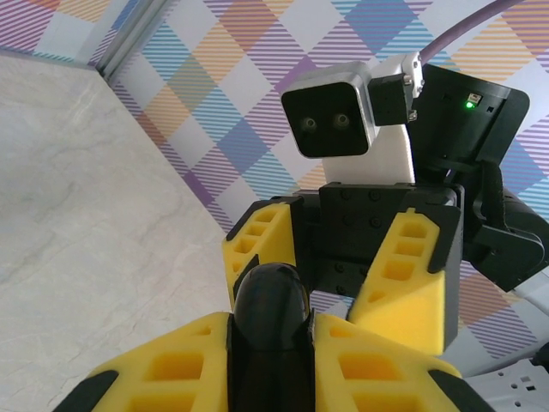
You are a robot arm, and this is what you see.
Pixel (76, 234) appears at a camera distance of 17.0 in.
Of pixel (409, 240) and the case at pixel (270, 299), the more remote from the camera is pixel (409, 240).
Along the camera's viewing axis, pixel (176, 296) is 19.5 in out.
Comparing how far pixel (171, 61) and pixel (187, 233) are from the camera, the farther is pixel (171, 61).
